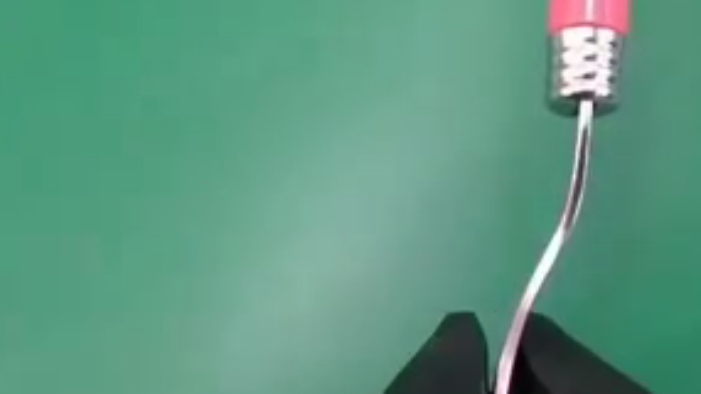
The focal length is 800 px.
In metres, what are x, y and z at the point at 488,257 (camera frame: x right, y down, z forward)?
(0.026, 0.011, 0.148)

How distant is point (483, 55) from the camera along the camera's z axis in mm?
158

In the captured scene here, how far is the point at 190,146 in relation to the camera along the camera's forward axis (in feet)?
0.538

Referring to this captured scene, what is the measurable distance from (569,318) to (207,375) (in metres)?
0.068

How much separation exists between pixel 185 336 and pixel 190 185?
0.030 metres

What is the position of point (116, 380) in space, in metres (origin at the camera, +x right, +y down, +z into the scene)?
(-0.044, 0.035, 0.155)

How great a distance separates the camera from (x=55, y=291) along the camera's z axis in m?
0.161

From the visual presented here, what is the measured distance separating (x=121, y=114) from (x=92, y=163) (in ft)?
0.038

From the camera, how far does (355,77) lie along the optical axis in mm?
162

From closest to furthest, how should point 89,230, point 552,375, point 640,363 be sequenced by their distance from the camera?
point 552,375 → point 640,363 → point 89,230

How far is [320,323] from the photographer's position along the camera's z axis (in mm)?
150

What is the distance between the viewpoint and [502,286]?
0.480 feet

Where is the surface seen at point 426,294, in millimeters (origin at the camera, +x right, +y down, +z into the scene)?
(14, 18, 148)

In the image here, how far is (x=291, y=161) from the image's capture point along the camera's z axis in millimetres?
159

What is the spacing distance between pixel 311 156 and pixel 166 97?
0.110 feet

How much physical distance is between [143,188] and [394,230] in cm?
5.1

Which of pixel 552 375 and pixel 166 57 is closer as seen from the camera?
pixel 552 375

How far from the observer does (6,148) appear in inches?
6.72

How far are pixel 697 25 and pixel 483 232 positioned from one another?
5.9 centimetres

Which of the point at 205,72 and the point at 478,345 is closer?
the point at 478,345

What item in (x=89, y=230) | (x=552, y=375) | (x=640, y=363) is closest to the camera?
(x=552, y=375)

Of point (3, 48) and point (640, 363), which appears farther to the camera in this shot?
point (3, 48)

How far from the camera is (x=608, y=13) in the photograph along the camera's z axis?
97 mm
